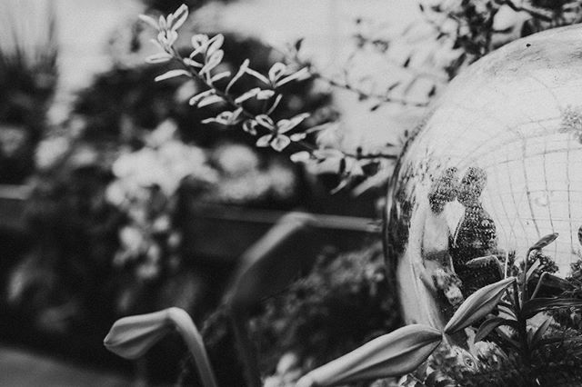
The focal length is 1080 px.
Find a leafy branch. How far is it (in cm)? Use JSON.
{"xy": [265, 94], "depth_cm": 94.3}
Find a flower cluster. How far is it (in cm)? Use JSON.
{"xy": [154, 198], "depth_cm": 205.7}
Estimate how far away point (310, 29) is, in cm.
229.6
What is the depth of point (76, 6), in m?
2.90
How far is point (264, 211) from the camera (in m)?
2.19
